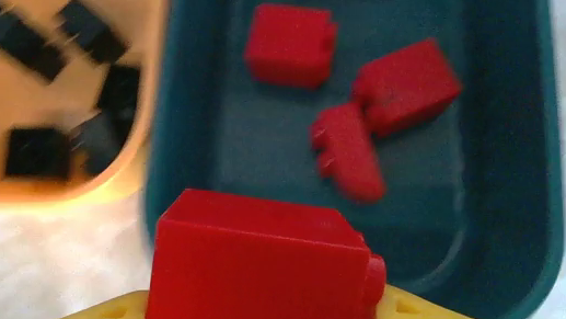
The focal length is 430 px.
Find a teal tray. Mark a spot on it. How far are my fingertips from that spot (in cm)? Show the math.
Where the fingertips would meet: pixel (245, 314), depth ≈ 9.3 cm
Teal tray: pixel (466, 226), depth ≈ 21.6 cm
Ahead = object depth − fingertip depth = 21.6 − 9.3 = 12.3 cm
Right of the fingertips ≈ 11.3 cm
Down from the fingertips ≈ 0.2 cm
Straight-line distance = √(ahead² + right² + down²) = √(12.3² + 11.3² + 0.2²) = 16.7 cm
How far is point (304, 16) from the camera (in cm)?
22.7
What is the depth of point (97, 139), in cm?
22.9
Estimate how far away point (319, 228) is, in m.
0.083
